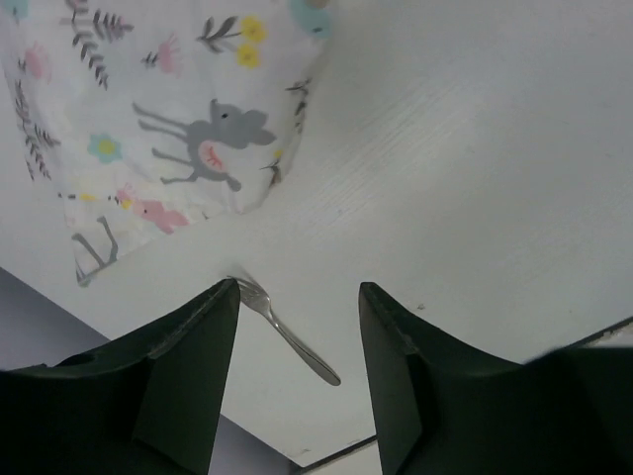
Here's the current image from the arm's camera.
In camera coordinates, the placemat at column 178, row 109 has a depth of 29.0 centimeters.
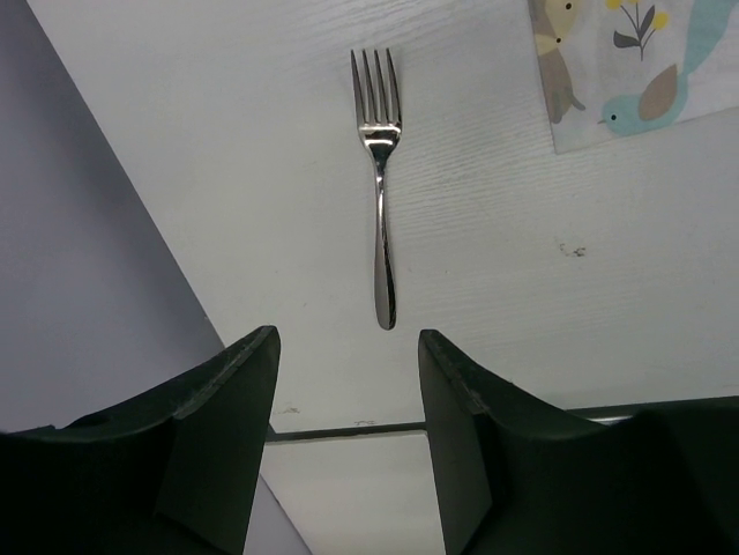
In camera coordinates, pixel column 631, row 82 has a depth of 22.9 centimeters.
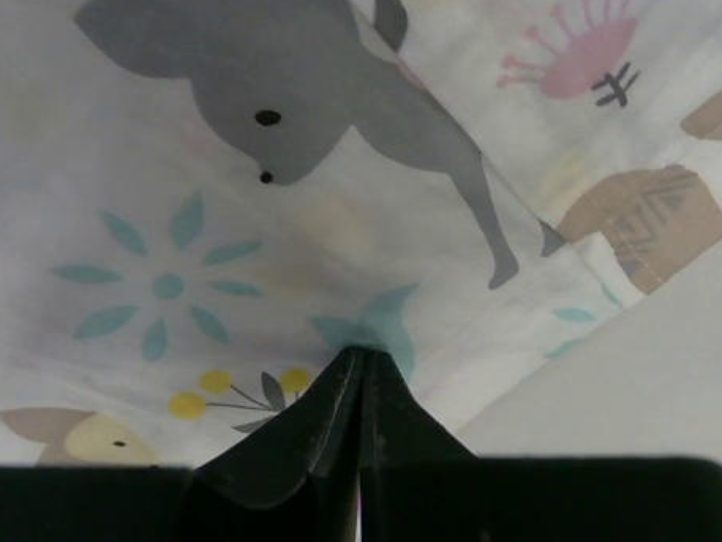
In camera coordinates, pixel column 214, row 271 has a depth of 11.7 centimeters.
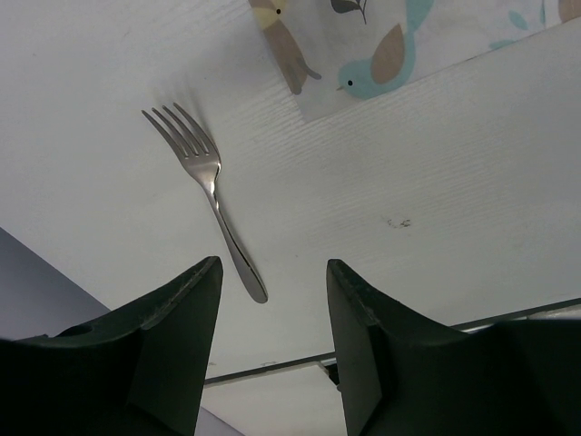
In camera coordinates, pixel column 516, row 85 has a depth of 18.3 centimeters.
